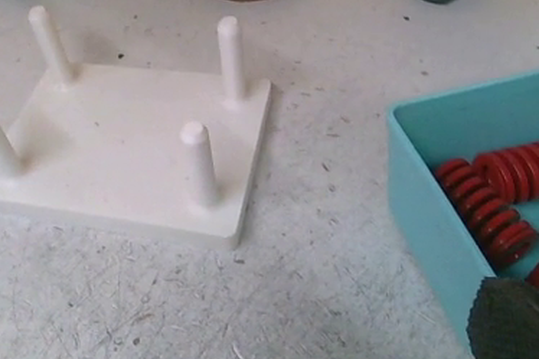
From the end effector fingertips to the plate at (124, 142) it is 25.5 cm.
